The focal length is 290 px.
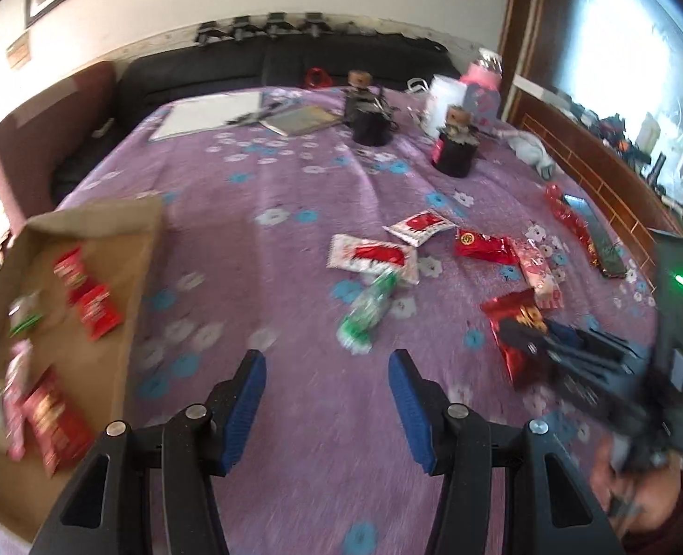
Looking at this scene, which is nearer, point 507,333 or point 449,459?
point 449,459

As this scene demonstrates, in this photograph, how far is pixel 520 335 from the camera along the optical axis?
17.2 centimetres

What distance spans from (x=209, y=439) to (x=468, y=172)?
41.1 cm

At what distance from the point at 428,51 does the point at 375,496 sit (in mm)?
1766

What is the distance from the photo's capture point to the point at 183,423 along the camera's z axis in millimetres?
65

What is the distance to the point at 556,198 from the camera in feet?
1.114

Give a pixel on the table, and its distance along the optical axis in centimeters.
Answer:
(293, 181), 30.1 centimeters

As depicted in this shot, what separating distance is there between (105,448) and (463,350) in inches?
8.45

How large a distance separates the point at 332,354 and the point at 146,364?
5.19 inches

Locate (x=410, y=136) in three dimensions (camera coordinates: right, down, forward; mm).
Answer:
(112, -226, 414)

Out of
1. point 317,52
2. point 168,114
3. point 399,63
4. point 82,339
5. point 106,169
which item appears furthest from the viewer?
point 399,63

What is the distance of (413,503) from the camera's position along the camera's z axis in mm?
126

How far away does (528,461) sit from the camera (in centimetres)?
5.4

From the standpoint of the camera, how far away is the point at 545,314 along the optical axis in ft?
0.727

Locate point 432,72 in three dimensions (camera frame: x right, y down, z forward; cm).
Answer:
(51.0, -111.2, 121.4)

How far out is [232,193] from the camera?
28.1 cm

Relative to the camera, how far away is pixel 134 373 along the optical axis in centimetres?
14.0
